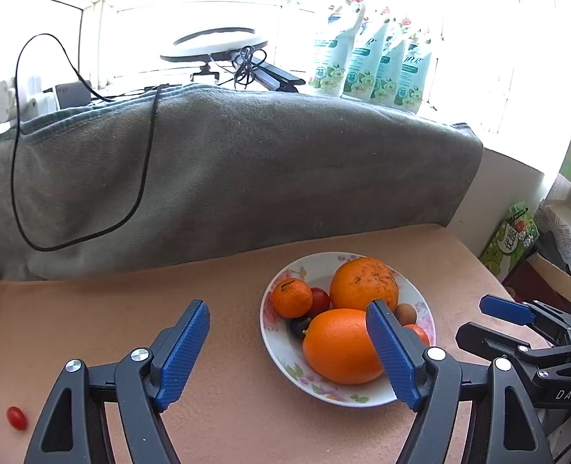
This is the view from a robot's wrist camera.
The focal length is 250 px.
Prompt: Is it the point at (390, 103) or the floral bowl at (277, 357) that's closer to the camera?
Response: floral bowl at (277, 357)

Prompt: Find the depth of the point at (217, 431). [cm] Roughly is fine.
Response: 15

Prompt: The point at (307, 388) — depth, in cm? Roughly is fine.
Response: 16

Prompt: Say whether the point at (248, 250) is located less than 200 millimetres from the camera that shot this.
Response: nope

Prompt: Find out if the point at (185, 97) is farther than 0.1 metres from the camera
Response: yep

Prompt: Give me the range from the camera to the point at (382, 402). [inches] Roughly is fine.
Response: 6

